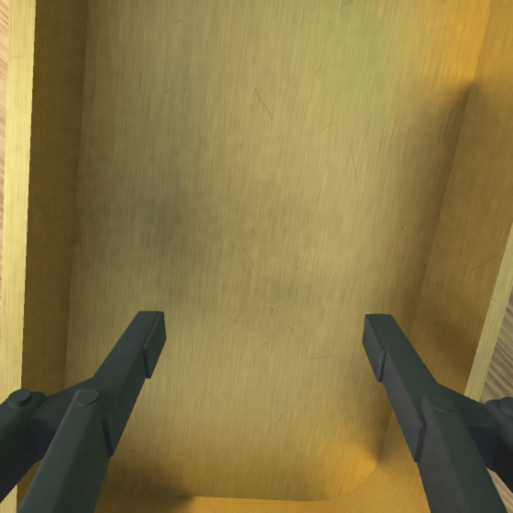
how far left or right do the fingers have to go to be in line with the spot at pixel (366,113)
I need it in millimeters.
40 millimeters to the right
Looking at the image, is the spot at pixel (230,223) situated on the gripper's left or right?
left
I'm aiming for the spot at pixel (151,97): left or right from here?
left
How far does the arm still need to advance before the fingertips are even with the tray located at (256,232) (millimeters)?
approximately 43 millimeters
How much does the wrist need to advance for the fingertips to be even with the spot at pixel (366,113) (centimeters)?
approximately 5.6 centimeters
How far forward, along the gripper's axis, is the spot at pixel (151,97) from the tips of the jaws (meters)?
approximately 0.046 meters
